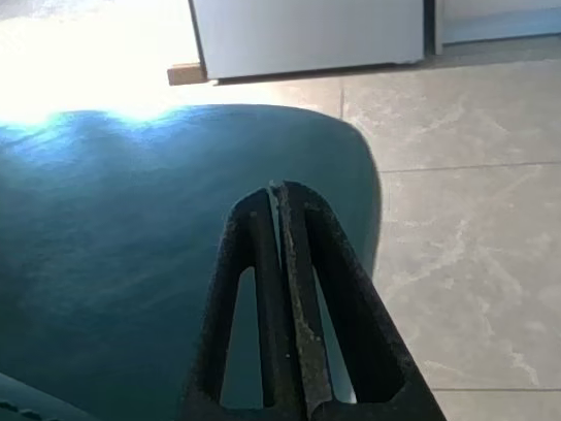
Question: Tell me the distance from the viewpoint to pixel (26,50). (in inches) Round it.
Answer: About 95 inches.

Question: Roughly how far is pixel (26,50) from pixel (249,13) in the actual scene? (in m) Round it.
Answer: roughly 1.03 metres

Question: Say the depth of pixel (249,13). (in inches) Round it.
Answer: Somewhere near 72 inches.

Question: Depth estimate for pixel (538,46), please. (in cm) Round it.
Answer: Estimated at 186 centimetres.

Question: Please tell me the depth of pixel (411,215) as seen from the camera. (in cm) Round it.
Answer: I'd say 132 centimetres.

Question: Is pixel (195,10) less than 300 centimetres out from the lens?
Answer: Yes.

